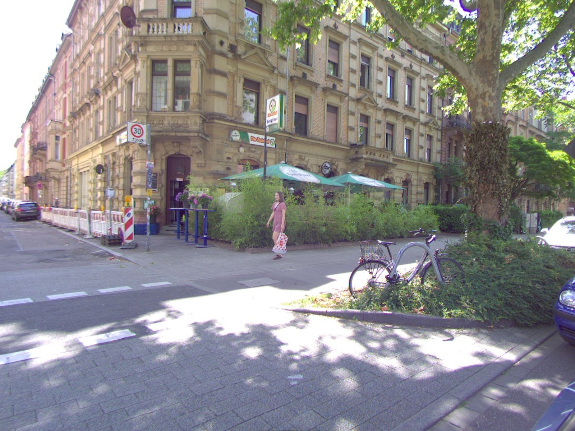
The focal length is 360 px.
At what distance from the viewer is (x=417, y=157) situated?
27341 millimetres

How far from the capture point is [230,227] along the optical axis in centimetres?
1123

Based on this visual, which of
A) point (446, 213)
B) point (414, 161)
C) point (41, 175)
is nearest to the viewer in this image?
point (446, 213)

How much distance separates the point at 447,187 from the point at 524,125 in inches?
789

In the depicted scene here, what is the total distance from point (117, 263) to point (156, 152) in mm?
8664

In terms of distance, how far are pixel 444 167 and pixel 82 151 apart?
2733cm

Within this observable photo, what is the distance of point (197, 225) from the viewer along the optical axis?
12.9 meters

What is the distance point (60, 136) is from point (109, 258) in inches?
1212

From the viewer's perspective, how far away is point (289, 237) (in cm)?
954

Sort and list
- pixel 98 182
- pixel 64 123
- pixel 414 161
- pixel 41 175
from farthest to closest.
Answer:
1. pixel 41 175
2. pixel 64 123
3. pixel 414 161
4. pixel 98 182

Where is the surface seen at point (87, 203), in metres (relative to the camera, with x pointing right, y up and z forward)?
(-14.88, 0.86, 26.66)

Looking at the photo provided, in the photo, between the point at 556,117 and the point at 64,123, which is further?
the point at 556,117

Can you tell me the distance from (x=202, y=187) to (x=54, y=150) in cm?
2923

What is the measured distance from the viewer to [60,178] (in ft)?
113

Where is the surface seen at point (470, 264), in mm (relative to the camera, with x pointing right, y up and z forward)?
(3055, -793, 5925)

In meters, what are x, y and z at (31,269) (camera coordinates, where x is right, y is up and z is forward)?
(-5.46, -1.11, 7.65)

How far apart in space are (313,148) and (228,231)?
1054 cm

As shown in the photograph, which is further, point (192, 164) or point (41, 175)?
point (41, 175)

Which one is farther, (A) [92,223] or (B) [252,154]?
(B) [252,154]

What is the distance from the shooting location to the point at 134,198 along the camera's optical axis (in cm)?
1662

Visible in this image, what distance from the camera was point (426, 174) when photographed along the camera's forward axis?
28.3 meters

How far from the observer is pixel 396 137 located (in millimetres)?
25582

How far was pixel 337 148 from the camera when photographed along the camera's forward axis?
2155 centimetres
